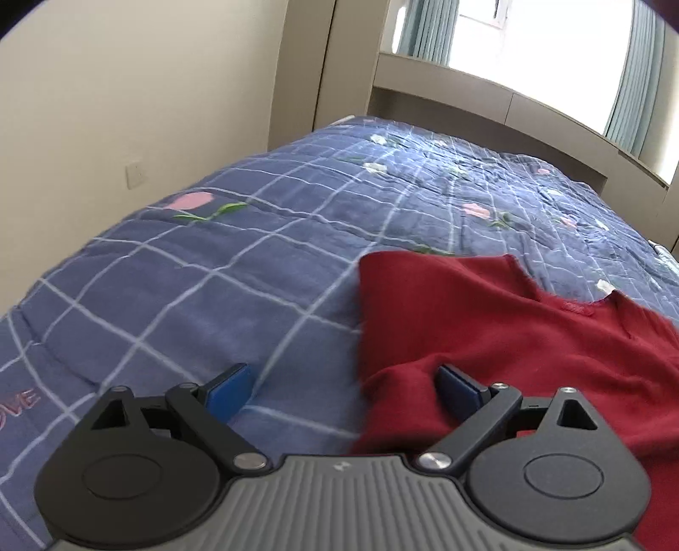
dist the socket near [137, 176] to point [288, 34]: 1.12 m
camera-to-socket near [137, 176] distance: 0.86 m
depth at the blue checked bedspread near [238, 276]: 0.19 m
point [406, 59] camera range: 1.21 m
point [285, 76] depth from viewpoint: 1.38 m
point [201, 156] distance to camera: 1.15 m
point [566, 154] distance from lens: 1.20 m
